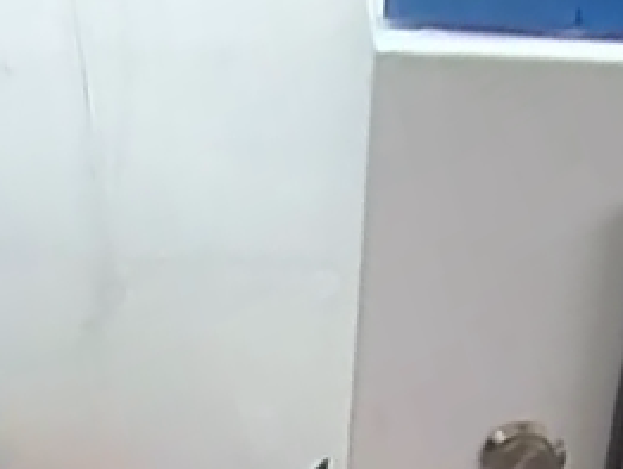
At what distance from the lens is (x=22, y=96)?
0.595 metres

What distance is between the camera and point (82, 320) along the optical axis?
2.073ft

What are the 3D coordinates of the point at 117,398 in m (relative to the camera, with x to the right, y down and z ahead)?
(-0.093, 0.079, 0.644)

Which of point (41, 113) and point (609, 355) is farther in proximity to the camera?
point (41, 113)

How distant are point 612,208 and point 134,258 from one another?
0.346 meters

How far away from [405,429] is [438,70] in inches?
3.73

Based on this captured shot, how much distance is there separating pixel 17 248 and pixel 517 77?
0.372 meters

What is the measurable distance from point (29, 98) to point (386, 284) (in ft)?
1.040

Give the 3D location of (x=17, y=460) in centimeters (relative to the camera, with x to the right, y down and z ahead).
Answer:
(-14.2, 11.0, 65.0)

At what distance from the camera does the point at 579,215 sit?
0.313 meters

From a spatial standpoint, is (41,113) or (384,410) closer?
(384,410)

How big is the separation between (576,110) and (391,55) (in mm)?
43

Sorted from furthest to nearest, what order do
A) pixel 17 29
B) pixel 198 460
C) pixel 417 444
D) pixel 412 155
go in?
1. pixel 198 460
2. pixel 17 29
3. pixel 417 444
4. pixel 412 155

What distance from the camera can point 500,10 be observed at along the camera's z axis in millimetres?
304

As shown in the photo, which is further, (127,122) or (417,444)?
(127,122)

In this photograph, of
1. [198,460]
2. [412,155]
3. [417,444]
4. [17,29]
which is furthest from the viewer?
[198,460]

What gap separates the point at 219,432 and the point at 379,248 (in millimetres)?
350

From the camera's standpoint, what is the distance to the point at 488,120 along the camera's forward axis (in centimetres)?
30.2

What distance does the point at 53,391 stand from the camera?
2.102 ft

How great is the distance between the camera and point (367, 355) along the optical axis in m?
0.330

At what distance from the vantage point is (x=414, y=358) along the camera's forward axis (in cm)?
32.9

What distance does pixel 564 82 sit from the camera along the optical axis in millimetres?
295

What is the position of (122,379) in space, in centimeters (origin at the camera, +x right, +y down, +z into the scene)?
(-9.1, 7.0, 64.2)
